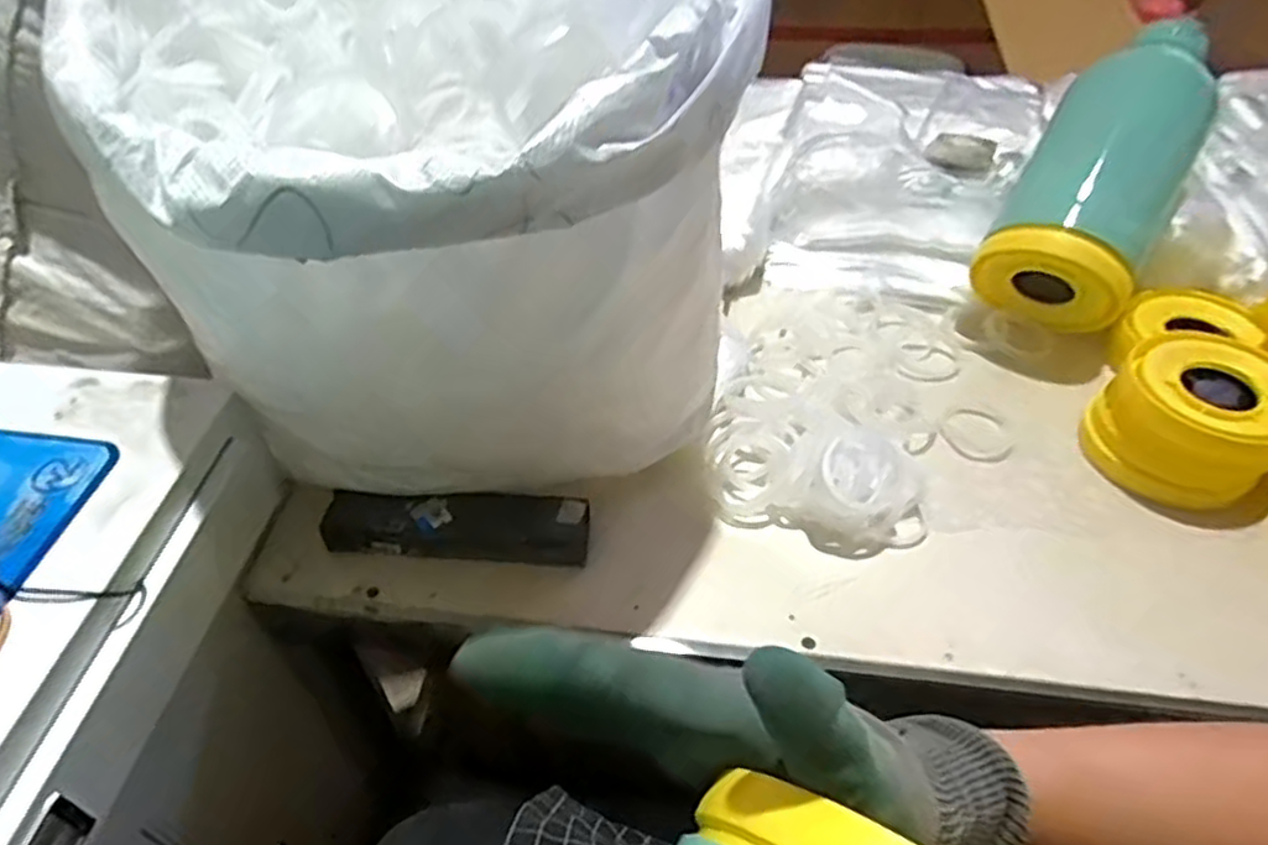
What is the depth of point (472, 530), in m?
0.59
